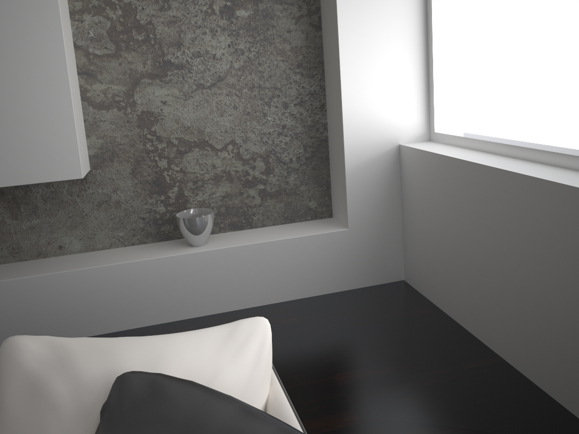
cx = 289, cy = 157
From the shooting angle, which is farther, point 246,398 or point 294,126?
point 294,126

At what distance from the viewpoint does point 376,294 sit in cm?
298

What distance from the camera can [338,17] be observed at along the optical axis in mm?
2816

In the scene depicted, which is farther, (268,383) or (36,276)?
(36,276)

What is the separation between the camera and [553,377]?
194 cm

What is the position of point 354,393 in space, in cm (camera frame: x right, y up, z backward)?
(27, -98, -208)

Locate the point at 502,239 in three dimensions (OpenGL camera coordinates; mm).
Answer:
(925, -356, -2156)

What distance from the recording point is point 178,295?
280 cm

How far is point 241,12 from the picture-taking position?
295cm

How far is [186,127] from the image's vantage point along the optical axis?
296 centimetres

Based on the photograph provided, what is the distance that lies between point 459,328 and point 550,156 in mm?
994

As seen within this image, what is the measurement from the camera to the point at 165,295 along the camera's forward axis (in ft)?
9.14

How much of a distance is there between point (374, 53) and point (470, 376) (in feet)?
5.73

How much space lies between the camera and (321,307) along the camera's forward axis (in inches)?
113

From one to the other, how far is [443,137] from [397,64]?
1.66 feet

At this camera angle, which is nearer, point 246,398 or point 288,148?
point 246,398

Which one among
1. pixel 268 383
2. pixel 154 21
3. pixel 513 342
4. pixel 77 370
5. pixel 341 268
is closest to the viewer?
pixel 77 370

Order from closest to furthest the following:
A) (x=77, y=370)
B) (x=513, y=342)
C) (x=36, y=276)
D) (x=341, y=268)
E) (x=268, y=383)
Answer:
(x=77, y=370) < (x=268, y=383) < (x=513, y=342) < (x=36, y=276) < (x=341, y=268)

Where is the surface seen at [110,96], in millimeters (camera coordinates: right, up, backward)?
(-1018, 344, -2832)

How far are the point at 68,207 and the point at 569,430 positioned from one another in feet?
8.56

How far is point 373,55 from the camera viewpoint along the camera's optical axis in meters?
2.90

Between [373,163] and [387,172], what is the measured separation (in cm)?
11

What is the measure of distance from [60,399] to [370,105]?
91.8 inches
